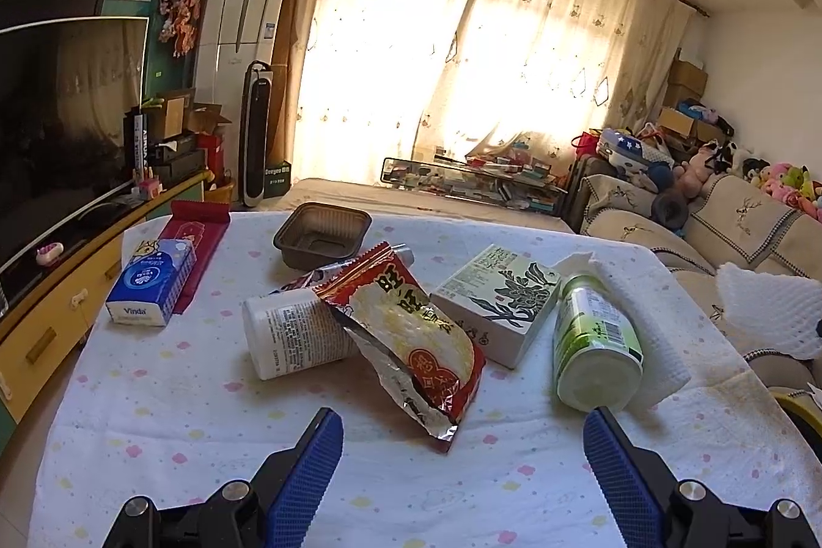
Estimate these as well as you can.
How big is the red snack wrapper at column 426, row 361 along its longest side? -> Approximately 10.7 cm.
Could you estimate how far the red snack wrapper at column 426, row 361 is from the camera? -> I'd say 20.4 cm.
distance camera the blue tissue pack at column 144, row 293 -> 19.4 cm.
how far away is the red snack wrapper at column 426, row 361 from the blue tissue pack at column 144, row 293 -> My estimate is 20.7 cm.
